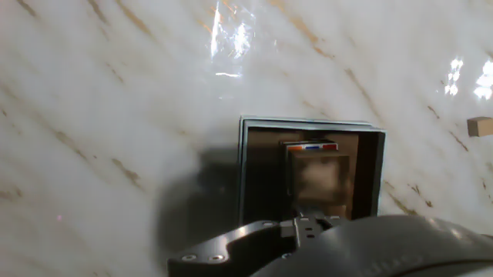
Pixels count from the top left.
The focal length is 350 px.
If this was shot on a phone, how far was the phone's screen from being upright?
79 deg
